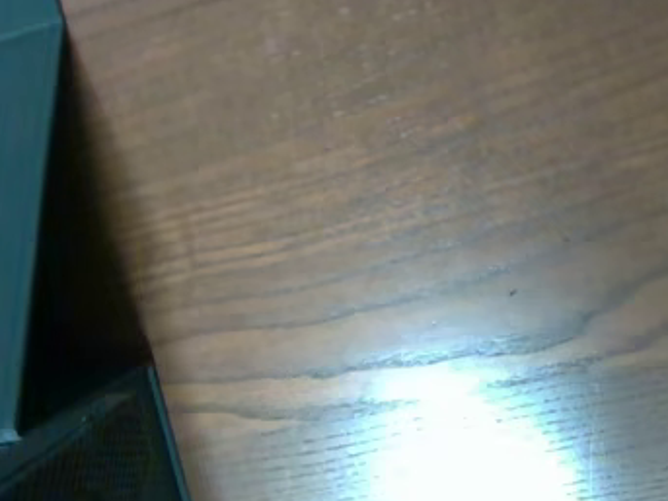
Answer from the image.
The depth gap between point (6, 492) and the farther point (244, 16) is 8.0 in.
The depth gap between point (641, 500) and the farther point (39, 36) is 1.9 in.
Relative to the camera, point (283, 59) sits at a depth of 10.9 in.
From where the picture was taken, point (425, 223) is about 10.6 in away.
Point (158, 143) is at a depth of 12.0 in.
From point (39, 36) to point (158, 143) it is 2.9 in.
